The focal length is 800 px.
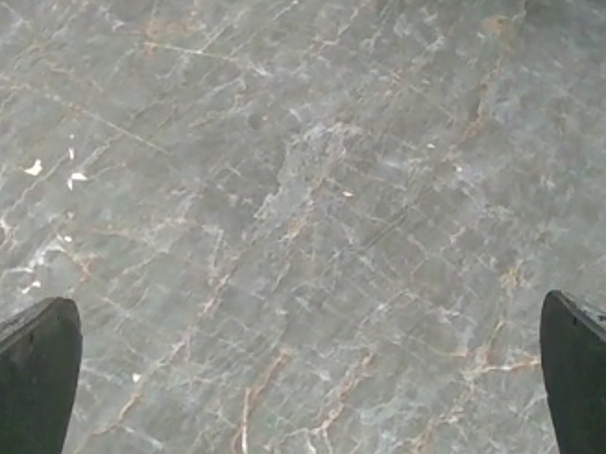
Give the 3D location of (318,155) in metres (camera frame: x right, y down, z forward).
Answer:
(0.010, -0.045, 0.499)

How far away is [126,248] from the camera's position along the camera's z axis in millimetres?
441

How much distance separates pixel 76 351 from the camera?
0.477 feet

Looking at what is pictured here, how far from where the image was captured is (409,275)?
1.516 ft

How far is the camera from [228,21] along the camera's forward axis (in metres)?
0.55

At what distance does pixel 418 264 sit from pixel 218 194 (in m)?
0.12

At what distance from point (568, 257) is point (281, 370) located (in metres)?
0.20

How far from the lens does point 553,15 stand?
618mm

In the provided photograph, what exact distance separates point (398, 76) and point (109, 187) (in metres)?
0.21

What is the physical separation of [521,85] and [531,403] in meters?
0.24

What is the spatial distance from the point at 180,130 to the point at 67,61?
88 mm

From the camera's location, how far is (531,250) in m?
0.49

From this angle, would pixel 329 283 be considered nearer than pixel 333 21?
Yes

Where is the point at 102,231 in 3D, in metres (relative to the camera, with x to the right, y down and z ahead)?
(-0.111, 0.002, 0.445)

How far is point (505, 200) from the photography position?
1.660 feet

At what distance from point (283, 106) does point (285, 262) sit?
0.12 metres

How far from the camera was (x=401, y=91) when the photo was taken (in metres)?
0.54

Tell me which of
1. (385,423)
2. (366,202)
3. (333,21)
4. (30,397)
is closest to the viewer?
(30,397)

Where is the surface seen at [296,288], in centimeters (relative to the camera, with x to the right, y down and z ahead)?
(-0.3, 3.4, 44.5)

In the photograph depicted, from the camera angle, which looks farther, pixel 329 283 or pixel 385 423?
pixel 329 283

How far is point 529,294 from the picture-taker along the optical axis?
47.0cm

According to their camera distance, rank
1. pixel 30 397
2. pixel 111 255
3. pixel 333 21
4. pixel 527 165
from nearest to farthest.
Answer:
pixel 30 397
pixel 111 255
pixel 527 165
pixel 333 21

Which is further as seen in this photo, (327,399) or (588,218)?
(588,218)
